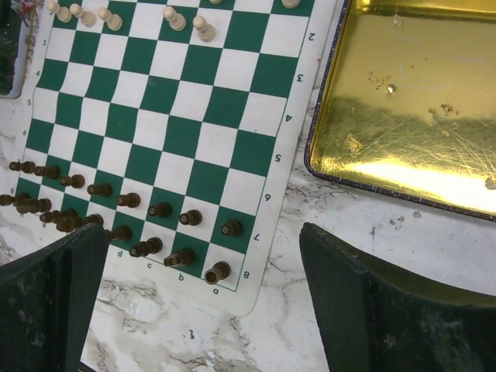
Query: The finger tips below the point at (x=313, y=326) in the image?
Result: no
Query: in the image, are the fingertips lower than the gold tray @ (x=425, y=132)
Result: yes
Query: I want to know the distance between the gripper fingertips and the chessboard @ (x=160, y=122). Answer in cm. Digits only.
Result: 22.0
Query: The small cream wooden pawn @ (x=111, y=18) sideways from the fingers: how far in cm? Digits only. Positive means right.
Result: -10.3
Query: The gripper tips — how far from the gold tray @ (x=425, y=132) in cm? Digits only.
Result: 21.6
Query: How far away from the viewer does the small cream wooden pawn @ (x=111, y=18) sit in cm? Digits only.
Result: 35.8
